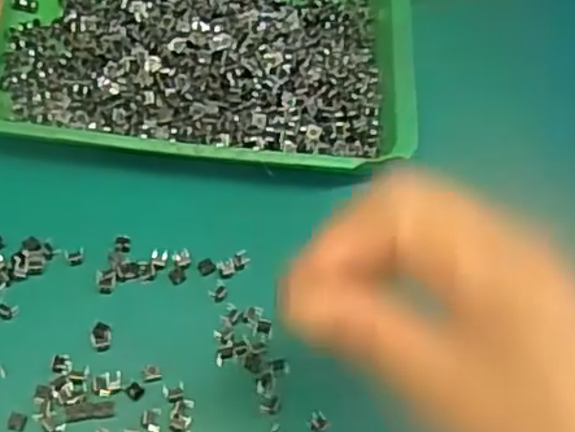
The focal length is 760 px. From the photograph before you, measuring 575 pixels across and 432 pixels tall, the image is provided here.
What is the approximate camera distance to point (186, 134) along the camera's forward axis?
345 mm

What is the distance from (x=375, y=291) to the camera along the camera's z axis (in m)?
0.23

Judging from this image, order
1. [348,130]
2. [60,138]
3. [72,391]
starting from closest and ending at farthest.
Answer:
[72,391]
[60,138]
[348,130]

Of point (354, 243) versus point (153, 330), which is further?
point (153, 330)

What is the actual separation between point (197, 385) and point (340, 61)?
0.596ft

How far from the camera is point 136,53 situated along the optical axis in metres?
0.36

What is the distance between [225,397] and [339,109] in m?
0.15

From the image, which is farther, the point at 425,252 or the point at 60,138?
the point at 60,138

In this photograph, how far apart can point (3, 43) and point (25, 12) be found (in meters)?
0.02

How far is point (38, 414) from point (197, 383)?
0.07 meters

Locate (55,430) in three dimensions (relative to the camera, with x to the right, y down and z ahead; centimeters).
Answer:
(-9.1, 8.4, 28.5)

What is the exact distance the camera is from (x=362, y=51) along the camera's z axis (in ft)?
1.32

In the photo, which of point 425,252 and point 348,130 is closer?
point 425,252

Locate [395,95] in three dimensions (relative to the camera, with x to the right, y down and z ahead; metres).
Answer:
(0.052, -0.059, 0.380)

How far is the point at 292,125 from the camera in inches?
14.35

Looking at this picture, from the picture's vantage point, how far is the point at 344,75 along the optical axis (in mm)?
388

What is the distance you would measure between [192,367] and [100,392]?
3.9 cm

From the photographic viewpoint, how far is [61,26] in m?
0.37

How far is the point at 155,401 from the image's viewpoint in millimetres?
300

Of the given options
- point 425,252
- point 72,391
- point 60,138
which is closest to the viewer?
point 425,252

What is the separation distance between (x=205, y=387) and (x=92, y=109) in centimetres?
14.1

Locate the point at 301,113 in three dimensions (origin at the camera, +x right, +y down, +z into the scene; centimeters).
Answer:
(0.6, -4.9, 36.9)

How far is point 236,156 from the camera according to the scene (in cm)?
34.7
